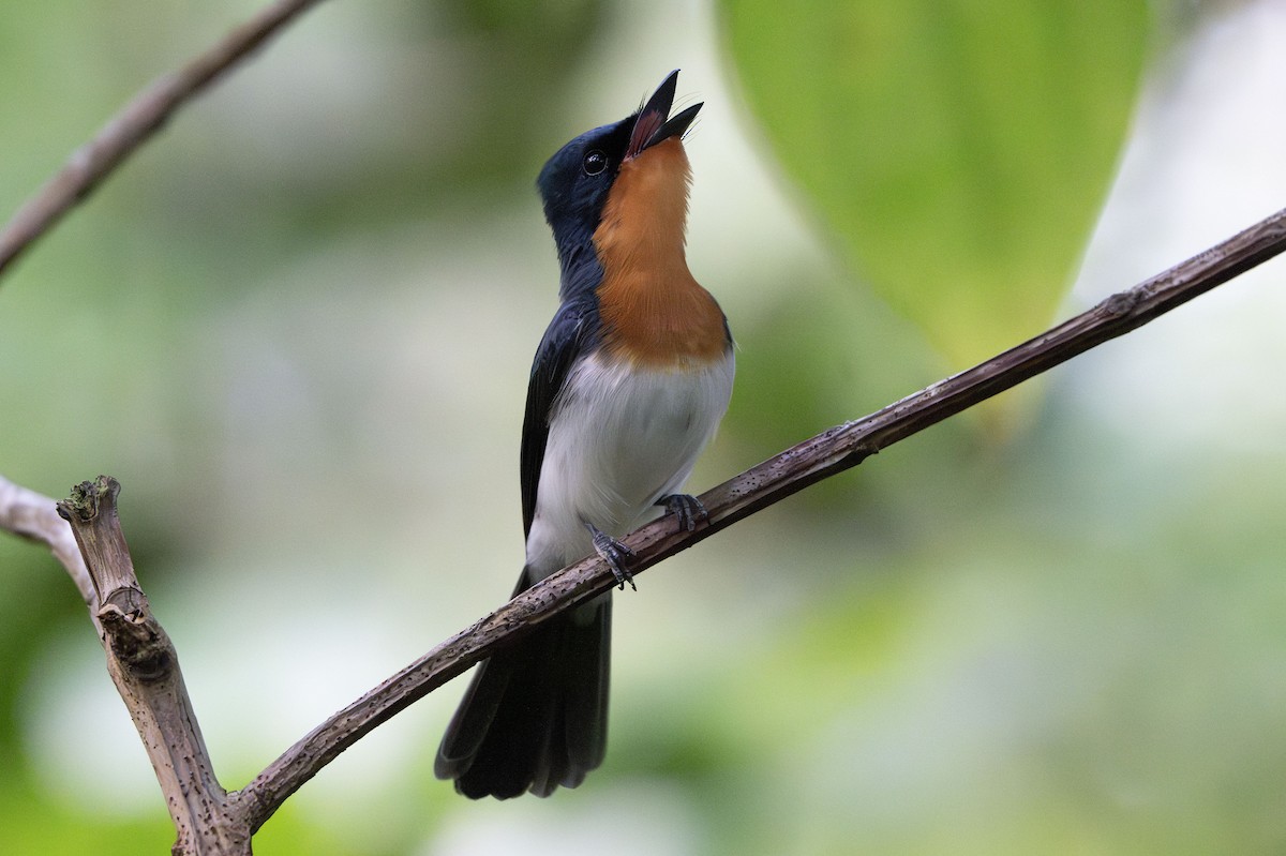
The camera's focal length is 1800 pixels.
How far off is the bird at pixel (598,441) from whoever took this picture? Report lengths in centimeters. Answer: Approx. 32.6 centimeters
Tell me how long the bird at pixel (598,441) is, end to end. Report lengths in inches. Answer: Approx. 5.3 inches
